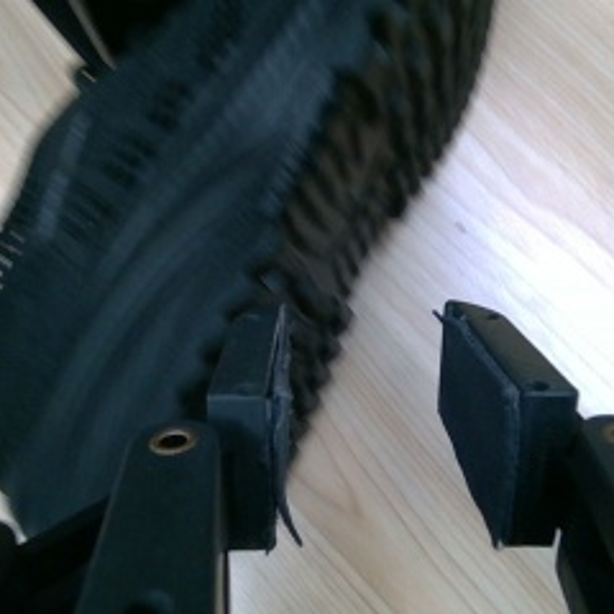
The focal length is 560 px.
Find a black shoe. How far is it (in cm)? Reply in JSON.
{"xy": [231, 162], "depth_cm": 12.2}
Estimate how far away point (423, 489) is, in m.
0.185
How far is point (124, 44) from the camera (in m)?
0.183
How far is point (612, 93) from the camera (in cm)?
21.6
